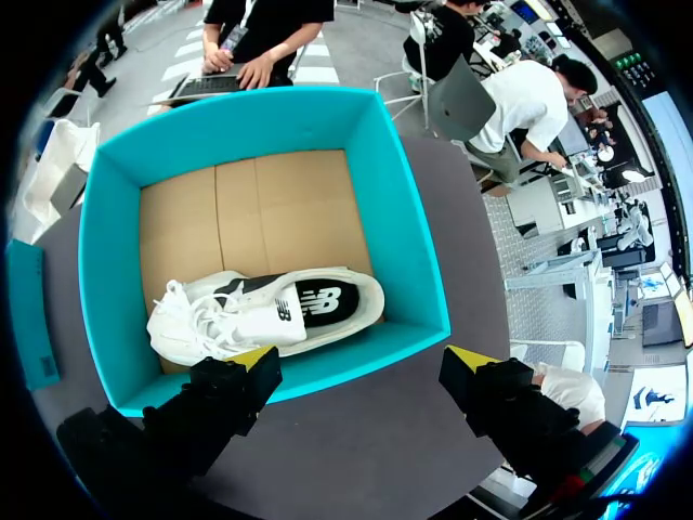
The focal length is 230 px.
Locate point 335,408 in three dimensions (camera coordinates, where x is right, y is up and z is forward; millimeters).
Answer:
(-41, -215, 295)

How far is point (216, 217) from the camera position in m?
0.265

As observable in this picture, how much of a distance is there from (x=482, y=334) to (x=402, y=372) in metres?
0.200

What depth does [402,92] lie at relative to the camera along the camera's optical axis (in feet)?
4.957

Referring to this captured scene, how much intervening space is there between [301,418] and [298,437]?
37 millimetres

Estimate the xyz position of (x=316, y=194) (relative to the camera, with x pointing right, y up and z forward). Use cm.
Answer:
(-6.8, 10.7, 32.1)

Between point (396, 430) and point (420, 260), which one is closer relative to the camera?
point (420, 260)

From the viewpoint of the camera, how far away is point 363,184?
0.312 metres

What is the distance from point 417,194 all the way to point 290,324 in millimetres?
176

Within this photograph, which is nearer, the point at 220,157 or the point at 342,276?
the point at 342,276

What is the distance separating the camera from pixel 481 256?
43.8cm

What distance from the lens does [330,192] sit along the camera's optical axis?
329 millimetres

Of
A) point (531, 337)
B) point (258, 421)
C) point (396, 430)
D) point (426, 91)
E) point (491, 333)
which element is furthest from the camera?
point (531, 337)

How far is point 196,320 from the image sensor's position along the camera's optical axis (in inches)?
6.84

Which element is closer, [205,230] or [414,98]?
[205,230]

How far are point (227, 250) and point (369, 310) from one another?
0.205 metres

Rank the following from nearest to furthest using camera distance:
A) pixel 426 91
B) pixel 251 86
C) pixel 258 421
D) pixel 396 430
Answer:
pixel 258 421 → pixel 396 430 → pixel 251 86 → pixel 426 91

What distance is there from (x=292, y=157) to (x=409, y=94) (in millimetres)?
1873

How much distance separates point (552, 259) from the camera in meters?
1.446

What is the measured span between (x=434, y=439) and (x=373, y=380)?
0.717 ft

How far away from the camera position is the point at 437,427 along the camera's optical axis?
352mm

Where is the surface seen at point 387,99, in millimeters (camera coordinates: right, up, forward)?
(195, 1326, 1444)

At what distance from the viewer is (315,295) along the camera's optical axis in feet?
0.872
